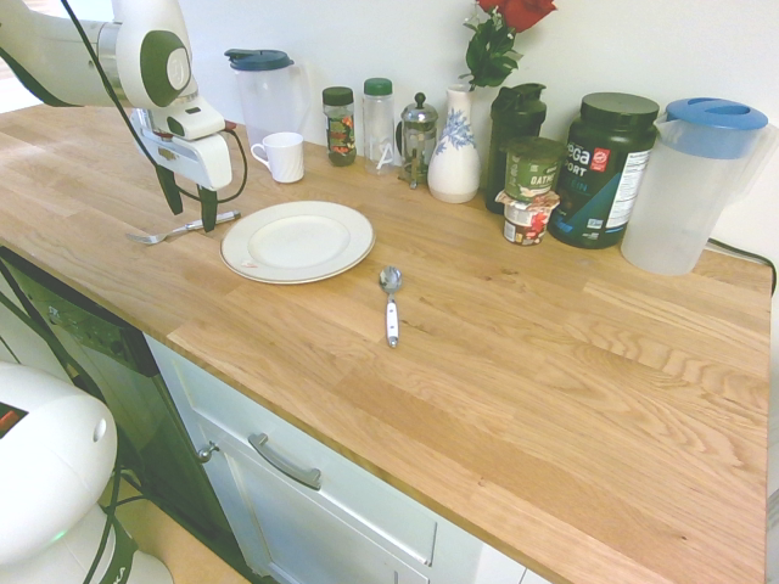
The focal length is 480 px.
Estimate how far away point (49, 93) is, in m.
0.563
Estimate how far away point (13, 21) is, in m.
0.480
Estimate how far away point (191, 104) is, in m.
0.682
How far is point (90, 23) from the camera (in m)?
0.549
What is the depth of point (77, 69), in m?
0.545
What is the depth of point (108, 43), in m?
0.540
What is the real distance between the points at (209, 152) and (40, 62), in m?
0.207
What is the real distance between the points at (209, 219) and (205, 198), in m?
0.044
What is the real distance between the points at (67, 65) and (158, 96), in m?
0.095
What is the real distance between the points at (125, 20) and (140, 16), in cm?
1.8
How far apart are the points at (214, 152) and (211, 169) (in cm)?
2.5
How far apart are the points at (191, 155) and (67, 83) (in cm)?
17.5
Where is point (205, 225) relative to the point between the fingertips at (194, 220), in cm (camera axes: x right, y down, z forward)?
3.3, 1.3, -3.6
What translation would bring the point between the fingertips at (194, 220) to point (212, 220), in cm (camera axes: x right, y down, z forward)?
4.4, 0.5, -3.3
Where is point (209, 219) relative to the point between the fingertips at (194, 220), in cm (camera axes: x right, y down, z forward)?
4.2, 0.4, -3.9
